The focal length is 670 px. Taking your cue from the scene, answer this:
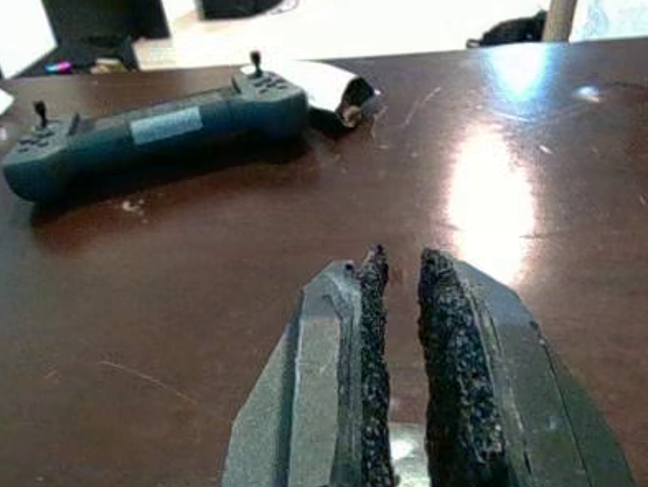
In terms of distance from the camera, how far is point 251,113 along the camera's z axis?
453 mm

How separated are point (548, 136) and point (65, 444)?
1.050 feet

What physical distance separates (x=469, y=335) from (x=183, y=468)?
7.05 inches

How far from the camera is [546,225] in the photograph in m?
0.330

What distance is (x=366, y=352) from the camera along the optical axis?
0.085 meters

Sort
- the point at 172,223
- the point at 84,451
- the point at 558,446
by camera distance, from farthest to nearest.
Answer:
the point at 172,223, the point at 84,451, the point at 558,446

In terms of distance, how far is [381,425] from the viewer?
0.078 meters

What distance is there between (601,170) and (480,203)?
7.2 cm

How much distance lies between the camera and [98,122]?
0.460m

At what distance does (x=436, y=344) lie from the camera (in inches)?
3.88

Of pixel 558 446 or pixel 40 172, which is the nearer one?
pixel 558 446

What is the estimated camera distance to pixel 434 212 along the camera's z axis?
1.191 ft

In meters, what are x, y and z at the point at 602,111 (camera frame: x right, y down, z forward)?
(0.184, -0.087, 0.432)

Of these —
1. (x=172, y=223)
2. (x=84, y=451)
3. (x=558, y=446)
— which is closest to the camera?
(x=558, y=446)

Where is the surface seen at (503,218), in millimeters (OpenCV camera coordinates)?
(93, -13, 344)

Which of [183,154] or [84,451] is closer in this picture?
[84,451]

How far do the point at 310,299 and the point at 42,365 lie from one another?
246mm

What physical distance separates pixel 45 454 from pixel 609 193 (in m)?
0.287

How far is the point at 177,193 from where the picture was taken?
43.3 cm

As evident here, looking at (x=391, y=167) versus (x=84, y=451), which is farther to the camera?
(x=391, y=167)

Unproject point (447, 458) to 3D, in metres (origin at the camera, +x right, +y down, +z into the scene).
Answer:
(0.015, 0.026, 0.083)

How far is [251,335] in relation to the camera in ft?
0.970

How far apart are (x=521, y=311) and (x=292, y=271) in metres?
0.246
